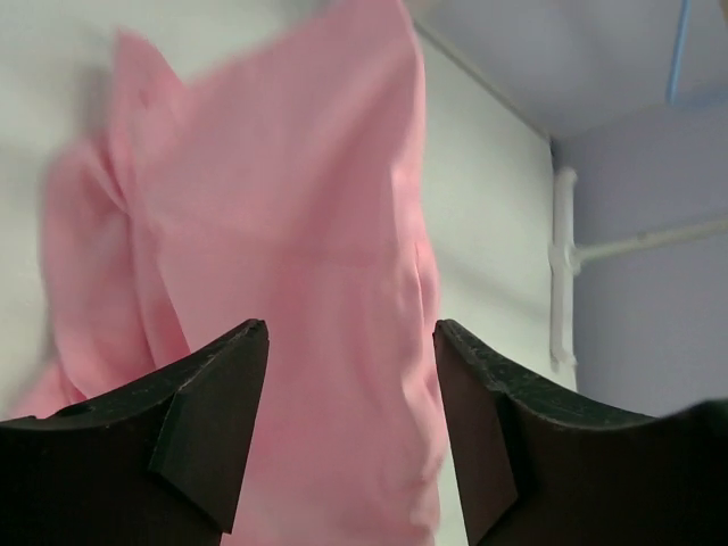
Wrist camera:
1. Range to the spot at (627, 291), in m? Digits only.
0.752
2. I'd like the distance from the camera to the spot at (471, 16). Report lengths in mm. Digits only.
608
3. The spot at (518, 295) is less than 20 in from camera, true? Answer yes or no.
no
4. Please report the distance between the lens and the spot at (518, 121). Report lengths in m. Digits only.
0.762
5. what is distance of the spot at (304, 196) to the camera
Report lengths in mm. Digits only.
210
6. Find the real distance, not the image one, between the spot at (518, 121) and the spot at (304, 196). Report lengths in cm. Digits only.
66.5
